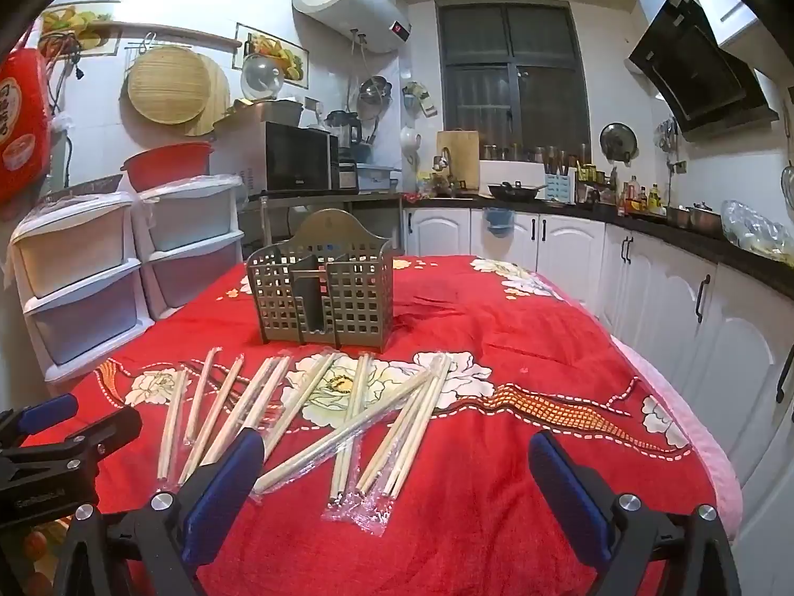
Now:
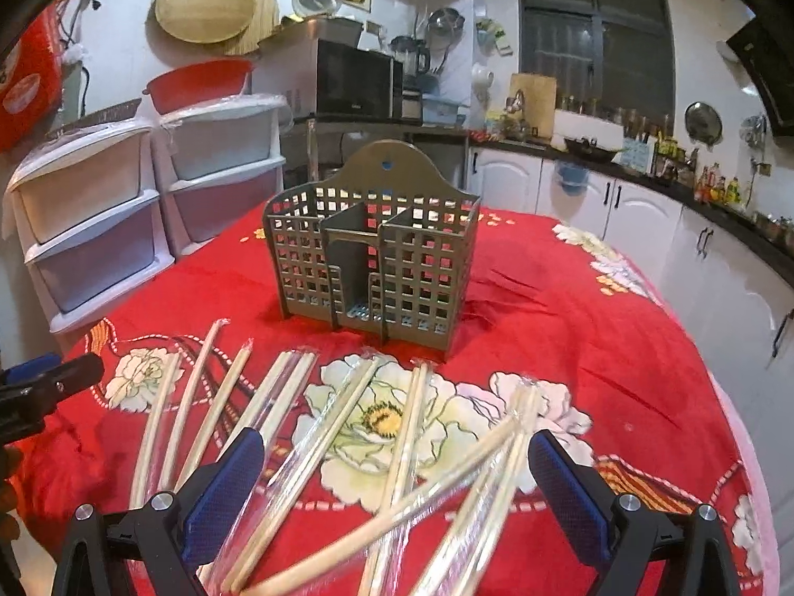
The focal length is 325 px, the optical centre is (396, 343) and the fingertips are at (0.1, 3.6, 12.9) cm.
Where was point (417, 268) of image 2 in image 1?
[354, 289]
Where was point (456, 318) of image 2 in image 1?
[386, 324]
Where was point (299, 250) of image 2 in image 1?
[273, 289]
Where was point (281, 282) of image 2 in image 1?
[261, 315]
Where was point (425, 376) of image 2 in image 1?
[367, 360]
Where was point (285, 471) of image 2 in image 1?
[277, 416]
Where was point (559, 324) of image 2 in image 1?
[466, 320]
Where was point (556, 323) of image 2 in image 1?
[464, 319]
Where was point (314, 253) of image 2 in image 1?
[283, 290]
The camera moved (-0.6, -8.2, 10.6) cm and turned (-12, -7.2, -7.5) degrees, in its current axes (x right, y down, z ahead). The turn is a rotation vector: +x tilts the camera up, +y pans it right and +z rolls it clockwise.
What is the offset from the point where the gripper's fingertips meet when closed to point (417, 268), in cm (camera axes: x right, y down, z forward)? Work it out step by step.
In image 1: (354, 289)
Lens distortion: small
With the camera's turn undone = (354, 289) rotated by (12, 7.2, 7.5) degrees = (406, 214)
Shift in y = 214 − 268 = -54 px
Pixels from centre = 214 − 343 = -129 px
Depth = (focal length × move down − pixels from centre × move ahead) ÷ shift = (325 × (-8.2) − (-129) × 10.6) ÷ (-54) = (-2665 − (-1367.4)) ÷ (-54) = -1297.6 ÷ (-54) = 24.0 cm
Right of the camera = (x − centre x) × depth ÷ focal length = (417 − 396) × 24.0 ÷ 325 = 1.6 cm
Down from the camera = (y − centre y) × depth ÷ focal length = (268 − 343) × 24.0 ÷ 325 = -5.5 cm
From the fingertips = (right, down, depth) − fingertips = (1.6, -5.5, 24.0) − (0.1, 3.6, 12.9) = (1.5, -9.1, 11.1) cm
Is that point where the fingertips would close? no
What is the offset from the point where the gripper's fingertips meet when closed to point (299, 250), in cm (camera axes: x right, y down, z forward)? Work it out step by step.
In image 1: (273, 289)
Lens distortion: small
With the camera's turn undone = (273, 289) rotated by (12, 7.2, 7.5) degrees = (324, 205)
Shift in y = 205 − 250 = -45 px
Pixels from centre = 205 − 343 = -138 px
Depth = (focal length × move down − pixels from centre × move ahead) ÷ shift = (325 × (-8.2) − (-138) × 10.6) ÷ (-45) = (-2665 − (-1462.8)) ÷ (-45) = -1202.2 ÷ (-45) = 26.7 cm
Right of the camera ≈ -8.5 cm
Down from the camera ≈ -8.1 cm
From the fingertips = (right, down, depth) − fingertips = (-8.5, -8.1, 26.7) − (0.1, 3.6, 12.9) = (-8.6, -11.7, 13.8) cm
Is that point where the fingertips would close? no
